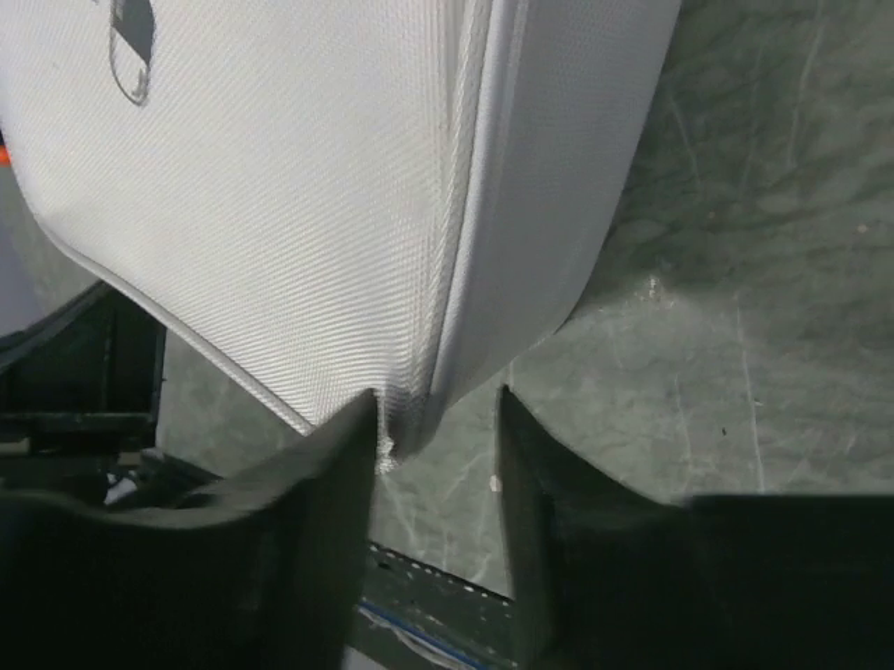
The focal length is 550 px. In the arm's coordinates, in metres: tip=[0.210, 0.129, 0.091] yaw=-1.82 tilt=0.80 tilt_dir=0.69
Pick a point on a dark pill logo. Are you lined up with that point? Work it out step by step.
Dark pill logo: pixel (132, 21)
Spot straight below the gripper: (438, 400)
Offset right in the picture: about -0.095 m
Offset up in the picture: about 0.094 m
Picture right, in the arm's axes = (cos(yaw), sin(yaw)) = (cos(-1.82), sin(-1.82)) = (-0.247, -0.969)
Picture up, in the arm's axes = (-sin(yaw), cos(yaw)) = (0.969, -0.247)
Move = offset right * picture right + offset up * picture up = -0.095 * (-0.247, -0.969) + 0.094 * (0.969, -0.247) = (0.115, 0.069) m
Goal = tip + move = (0.210, 0.129) + (0.115, 0.069) = (0.325, 0.198) m
Distance to move = sqrt(0.115^2 + 0.069^2) = 0.134 m
Lined up (within 0.02 m)? 0.134 >= 0.02, so no
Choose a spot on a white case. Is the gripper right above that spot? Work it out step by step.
White case: pixel (352, 194)
Spot straight below the gripper: (438, 400)
Offset right in the picture: about -0.008 m
Offset up in the picture: about 0.057 m
Picture right, in the arm's axes = (cos(yaw), sin(yaw)) = (cos(-1.82), sin(-1.82)) = (-0.247, -0.969)
Picture up, in the arm's axes = (-sin(yaw), cos(yaw)) = (0.969, -0.247)
Move = offset right * picture right + offset up * picture up = -0.008 * (-0.247, -0.969) + 0.057 * (0.969, -0.247) = (0.057, -0.006) m
Goal = tip + move = (0.210, 0.129) + (0.057, -0.006) = (0.267, 0.123) m
Distance to move = sqrt(0.057^2 + (-0.006)^2) = 0.057 m
Lined up (within 0.02 m)? 0.057 >= 0.02, so no
